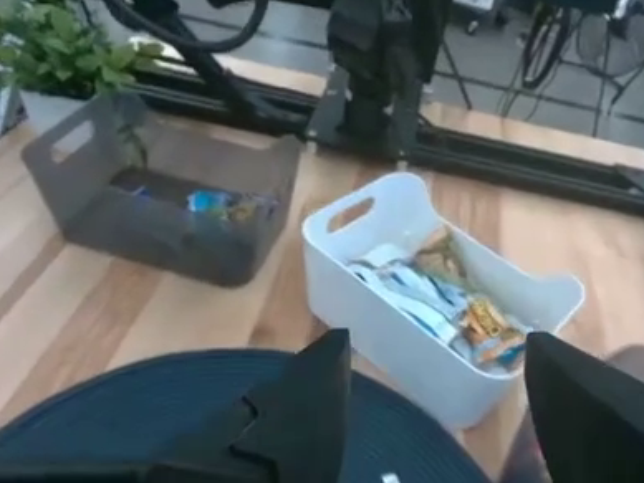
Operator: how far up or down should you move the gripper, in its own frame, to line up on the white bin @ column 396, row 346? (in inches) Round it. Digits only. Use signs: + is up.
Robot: -6
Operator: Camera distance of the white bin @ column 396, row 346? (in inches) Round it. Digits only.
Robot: 15
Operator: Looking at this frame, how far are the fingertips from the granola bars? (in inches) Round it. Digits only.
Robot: 13
